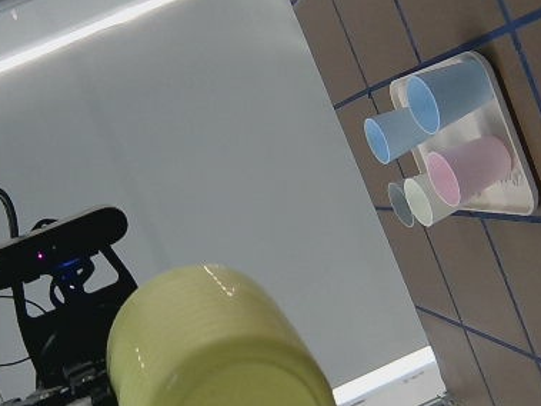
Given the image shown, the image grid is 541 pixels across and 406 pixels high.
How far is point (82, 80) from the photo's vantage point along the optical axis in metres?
2.535

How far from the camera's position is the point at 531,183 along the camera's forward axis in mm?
855

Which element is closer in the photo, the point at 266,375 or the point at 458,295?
the point at 266,375

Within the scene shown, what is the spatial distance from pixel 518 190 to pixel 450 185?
0.088 metres

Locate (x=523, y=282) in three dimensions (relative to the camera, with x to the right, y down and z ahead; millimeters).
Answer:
(363, 115, 995)

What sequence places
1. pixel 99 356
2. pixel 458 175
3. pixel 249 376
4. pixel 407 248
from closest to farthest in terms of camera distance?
1. pixel 249 376
2. pixel 99 356
3. pixel 458 175
4. pixel 407 248

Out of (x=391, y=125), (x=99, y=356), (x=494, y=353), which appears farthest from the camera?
(x=494, y=353)

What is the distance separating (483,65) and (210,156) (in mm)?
1863

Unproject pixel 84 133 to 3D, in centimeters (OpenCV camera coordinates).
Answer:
(-72.4, -27.1, 254.5)

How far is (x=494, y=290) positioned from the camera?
3.619 ft

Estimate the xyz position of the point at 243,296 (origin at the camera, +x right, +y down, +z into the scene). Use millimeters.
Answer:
(-9, 30, 209)

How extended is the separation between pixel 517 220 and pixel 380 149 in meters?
0.228

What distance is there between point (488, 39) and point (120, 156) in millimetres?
1946

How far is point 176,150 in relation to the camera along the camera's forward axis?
2607 mm

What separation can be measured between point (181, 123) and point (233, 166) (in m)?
0.265

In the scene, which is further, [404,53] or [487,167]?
[404,53]

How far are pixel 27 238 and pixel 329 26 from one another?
1042 mm

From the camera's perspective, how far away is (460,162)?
867 millimetres

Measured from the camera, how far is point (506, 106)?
2.757ft

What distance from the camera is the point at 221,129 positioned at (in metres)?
2.633

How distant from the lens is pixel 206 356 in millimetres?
173

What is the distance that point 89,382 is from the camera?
26.9 centimetres

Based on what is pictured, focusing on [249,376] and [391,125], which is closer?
[249,376]
